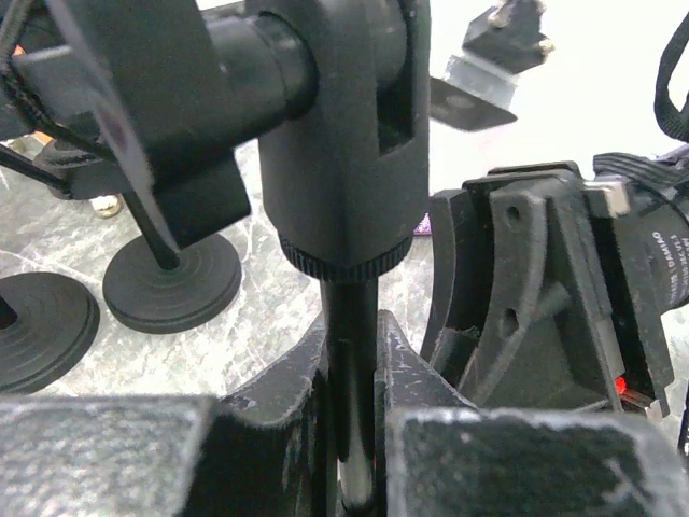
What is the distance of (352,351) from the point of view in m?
0.100

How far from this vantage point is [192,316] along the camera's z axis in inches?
15.09

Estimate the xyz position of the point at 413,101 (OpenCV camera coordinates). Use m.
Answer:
(0.012, -0.026, 0.077)

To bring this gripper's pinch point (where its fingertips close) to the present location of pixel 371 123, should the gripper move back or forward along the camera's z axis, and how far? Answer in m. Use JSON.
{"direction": "back", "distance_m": 0.075}

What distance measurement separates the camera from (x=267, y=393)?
8.1 centimetres

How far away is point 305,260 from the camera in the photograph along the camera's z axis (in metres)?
0.090

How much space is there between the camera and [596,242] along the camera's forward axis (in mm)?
138

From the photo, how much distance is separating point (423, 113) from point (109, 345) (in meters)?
0.370

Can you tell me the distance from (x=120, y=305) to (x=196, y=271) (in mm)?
63

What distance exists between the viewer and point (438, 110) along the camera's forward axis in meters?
0.182

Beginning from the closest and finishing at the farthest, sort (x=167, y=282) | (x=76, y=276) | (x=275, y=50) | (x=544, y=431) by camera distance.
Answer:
1. (x=544, y=431)
2. (x=275, y=50)
3. (x=167, y=282)
4. (x=76, y=276)

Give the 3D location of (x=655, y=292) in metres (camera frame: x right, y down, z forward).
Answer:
(0.100, 0.011, 0.141)

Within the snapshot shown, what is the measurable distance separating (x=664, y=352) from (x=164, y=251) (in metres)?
0.351

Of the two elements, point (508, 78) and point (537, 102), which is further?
point (537, 102)

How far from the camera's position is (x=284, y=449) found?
1.84 inches

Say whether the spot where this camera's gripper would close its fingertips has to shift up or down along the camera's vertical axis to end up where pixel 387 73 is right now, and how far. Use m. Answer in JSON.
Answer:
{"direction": "up", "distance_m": 0.048}

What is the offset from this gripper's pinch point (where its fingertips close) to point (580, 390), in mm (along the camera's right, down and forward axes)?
(75, 27, 3)

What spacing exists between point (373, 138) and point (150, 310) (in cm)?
35.1

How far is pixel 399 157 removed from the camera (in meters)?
0.079

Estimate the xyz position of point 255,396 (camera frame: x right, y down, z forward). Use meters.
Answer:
(-0.015, 0.023, 0.079)

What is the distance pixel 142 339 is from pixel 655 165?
14.39 inches

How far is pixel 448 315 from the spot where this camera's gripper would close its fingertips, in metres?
0.045

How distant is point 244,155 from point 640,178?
0.450m

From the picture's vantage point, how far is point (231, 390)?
0.352m

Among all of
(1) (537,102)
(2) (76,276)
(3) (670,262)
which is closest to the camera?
(3) (670,262)

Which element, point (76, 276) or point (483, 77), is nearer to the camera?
point (483, 77)

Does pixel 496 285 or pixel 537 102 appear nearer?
pixel 496 285
